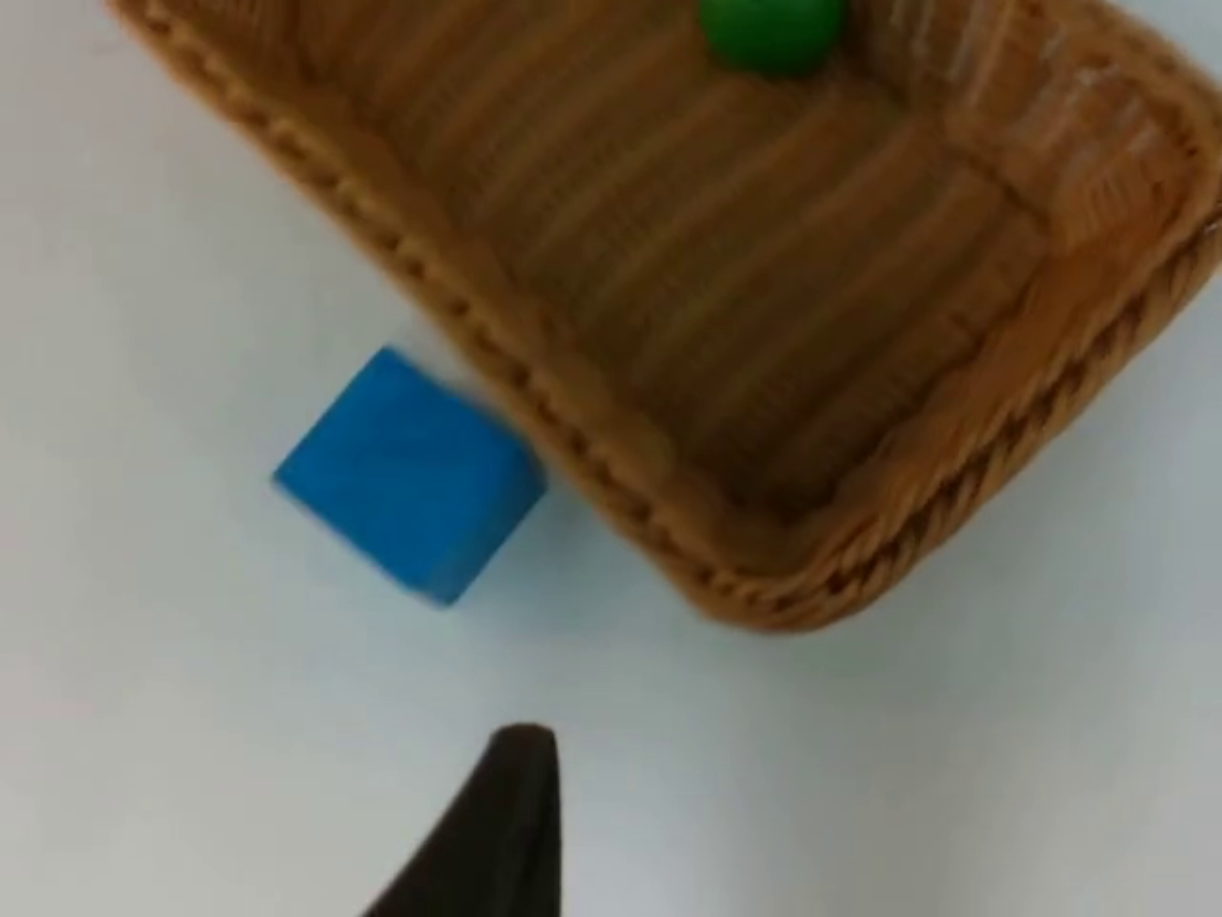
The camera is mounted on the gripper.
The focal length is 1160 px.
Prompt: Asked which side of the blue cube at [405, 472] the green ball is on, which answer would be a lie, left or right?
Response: left

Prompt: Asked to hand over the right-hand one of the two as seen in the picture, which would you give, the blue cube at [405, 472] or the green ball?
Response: the green ball

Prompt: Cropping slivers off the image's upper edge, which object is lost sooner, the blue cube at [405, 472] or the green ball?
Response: the green ball

